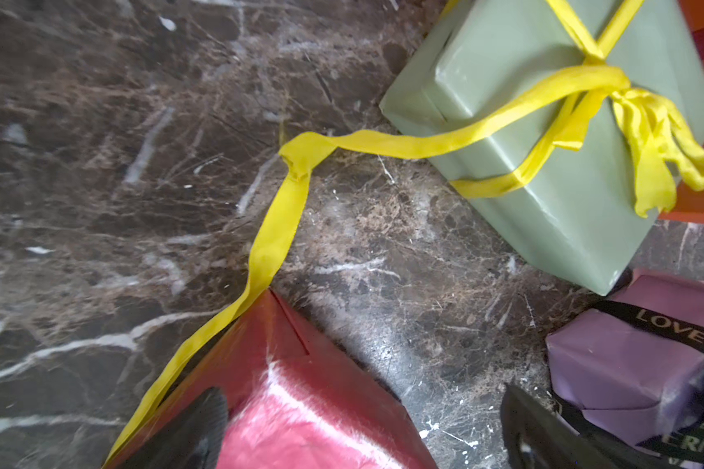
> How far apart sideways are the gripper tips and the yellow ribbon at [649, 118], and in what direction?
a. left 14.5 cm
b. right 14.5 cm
b.
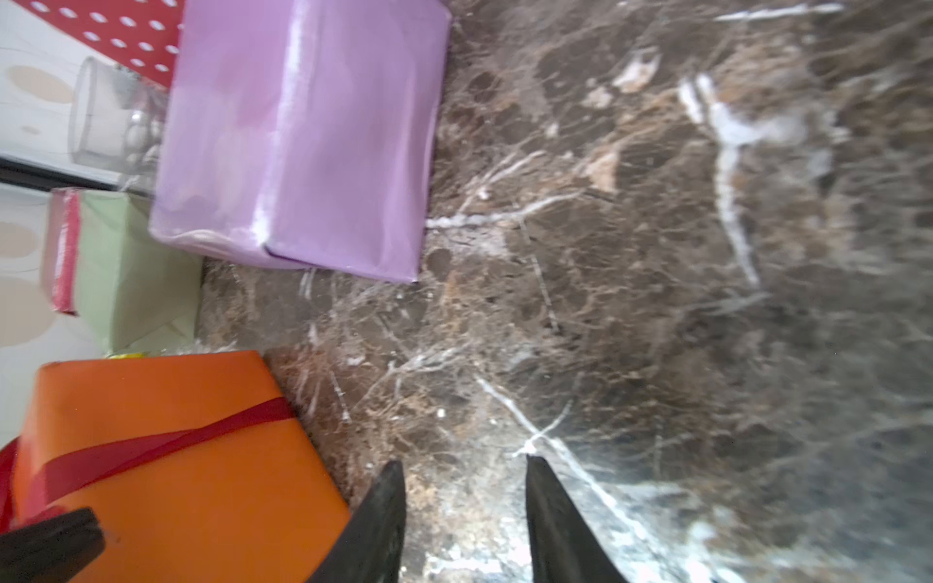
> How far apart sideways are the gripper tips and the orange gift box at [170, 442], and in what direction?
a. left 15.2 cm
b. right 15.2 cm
a.
